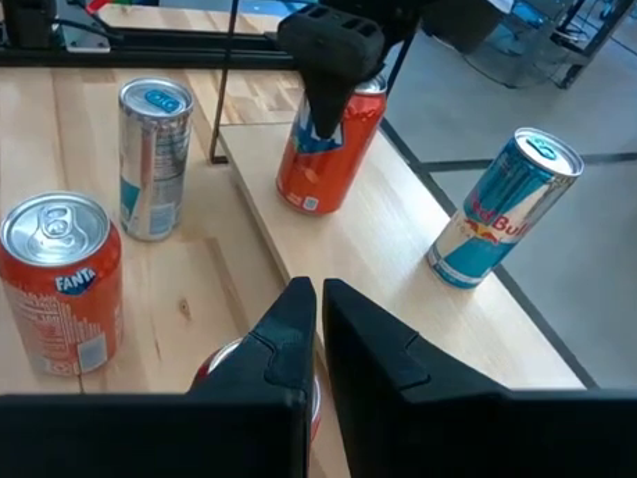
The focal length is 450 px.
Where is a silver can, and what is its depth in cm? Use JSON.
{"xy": [156, 102], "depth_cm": 32.6}
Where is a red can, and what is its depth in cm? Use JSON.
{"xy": [319, 160], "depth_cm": 36.9}
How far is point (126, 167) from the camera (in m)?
0.351
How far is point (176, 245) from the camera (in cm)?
41.0
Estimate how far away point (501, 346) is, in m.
0.359
